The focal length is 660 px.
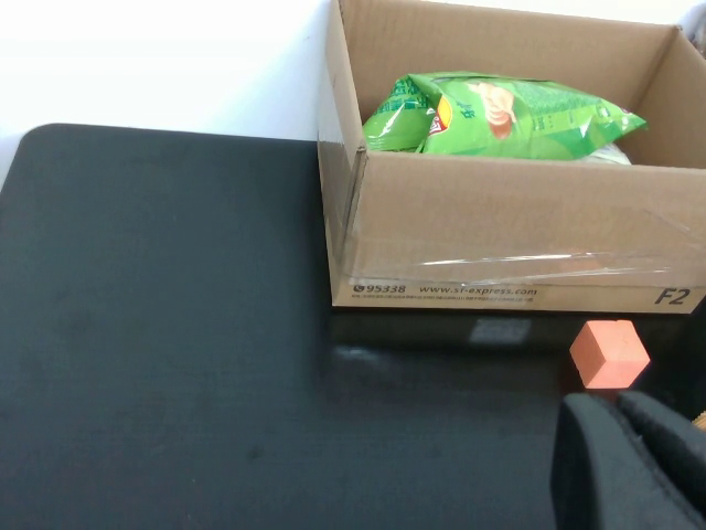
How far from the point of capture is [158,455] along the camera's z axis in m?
0.415

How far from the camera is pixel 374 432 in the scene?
1.472 feet

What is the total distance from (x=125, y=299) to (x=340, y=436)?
191 mm

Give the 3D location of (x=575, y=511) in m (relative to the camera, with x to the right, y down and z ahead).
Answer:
(0.034, 0.036, 0.101)

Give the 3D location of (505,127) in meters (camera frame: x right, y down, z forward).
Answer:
(0.109, -0.102, 0.465)

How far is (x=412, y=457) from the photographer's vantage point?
0.440m

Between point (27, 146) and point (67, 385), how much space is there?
0.891 ft

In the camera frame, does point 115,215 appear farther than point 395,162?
Yes

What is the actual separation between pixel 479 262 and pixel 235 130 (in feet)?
0.994

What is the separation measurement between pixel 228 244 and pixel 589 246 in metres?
0.282

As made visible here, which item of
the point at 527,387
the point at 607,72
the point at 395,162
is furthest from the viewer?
the point at 607,72

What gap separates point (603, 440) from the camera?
0.093m

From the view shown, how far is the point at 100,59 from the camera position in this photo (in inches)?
23.58

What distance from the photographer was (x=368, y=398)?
0.467 metres

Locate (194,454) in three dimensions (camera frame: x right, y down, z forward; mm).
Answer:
(-96, 113, 419)

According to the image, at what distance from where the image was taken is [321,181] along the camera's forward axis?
24.28 inches

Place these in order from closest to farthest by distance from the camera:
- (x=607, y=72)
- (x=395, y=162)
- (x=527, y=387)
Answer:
(x=395, y=162), (x=527, y=387), (x=607, y=72)

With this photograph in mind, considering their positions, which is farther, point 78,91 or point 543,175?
point 78,91

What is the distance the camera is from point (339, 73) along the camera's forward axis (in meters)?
0.511

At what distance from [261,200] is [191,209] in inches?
2.47

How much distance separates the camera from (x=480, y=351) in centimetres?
51.2

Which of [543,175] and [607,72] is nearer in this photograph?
[543,175]

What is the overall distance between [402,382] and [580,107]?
244 mm
